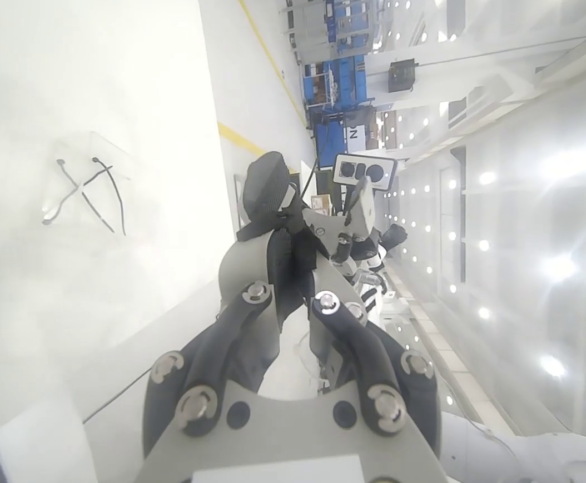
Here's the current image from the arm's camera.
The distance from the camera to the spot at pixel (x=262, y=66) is 295.4 cm.
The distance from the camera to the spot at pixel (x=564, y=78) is 375.3 cm.
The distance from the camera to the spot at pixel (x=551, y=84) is 392.7 cm.
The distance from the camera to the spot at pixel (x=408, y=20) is 509.4 cm.
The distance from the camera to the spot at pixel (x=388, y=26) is 509.7 cm.
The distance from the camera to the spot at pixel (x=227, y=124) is 206.2 cm.
